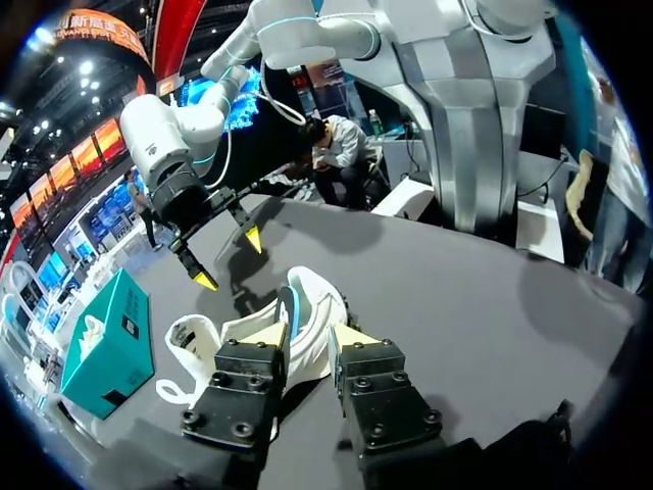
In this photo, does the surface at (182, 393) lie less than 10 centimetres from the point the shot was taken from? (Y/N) N.
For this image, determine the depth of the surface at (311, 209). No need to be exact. About 61 centimetres.
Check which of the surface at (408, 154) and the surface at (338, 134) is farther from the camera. The surface at (338, 134).
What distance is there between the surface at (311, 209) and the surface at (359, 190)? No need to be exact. About 121 centimetres.
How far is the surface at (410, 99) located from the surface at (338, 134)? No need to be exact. About 106 centimetres.
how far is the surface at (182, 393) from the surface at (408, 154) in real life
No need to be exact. About 129 centimetres.
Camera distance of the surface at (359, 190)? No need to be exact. About 172 centimetres.
